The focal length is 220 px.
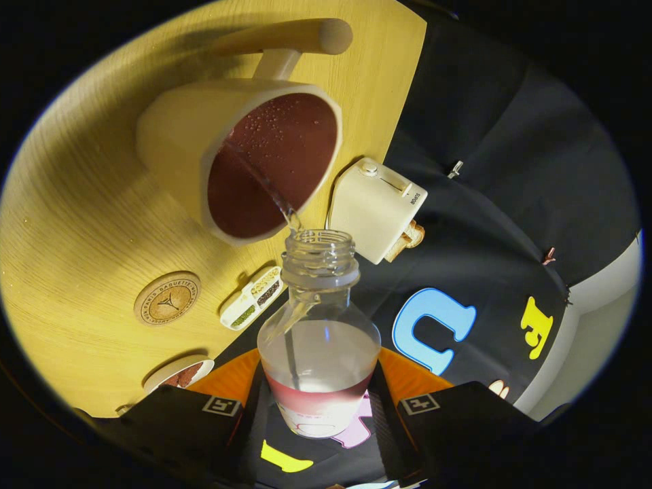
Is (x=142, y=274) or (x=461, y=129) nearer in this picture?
(x=142, y=274)

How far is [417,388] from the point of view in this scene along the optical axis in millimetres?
77

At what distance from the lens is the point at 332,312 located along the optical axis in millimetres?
93

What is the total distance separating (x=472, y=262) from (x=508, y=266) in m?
0.237

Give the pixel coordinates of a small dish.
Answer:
(180, 373)

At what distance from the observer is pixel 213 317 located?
0.324 m

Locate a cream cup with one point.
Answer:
[242, 153]

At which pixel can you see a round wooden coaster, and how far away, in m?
(168, 298), 0.189 m

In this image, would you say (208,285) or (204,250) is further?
(208,285)

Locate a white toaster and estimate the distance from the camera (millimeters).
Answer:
(376,207), 370 millimeters

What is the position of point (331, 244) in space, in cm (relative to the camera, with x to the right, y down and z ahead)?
(0.2, 0.0, 8.7)

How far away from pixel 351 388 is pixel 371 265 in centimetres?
63.4

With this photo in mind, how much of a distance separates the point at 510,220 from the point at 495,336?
2.148 feet

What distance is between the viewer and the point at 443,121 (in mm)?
762

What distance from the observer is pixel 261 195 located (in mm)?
106

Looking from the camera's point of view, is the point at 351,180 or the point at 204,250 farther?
the point at 351,180

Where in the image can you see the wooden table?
(79, 224)

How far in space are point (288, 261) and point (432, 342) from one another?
0.709m

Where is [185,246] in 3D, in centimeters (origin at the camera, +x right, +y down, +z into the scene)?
(-13.4, 0.0, 18.1)

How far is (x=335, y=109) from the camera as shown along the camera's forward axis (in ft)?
0.243

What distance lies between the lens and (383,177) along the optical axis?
1.264 ft

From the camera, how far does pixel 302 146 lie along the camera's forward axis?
100 millimetres
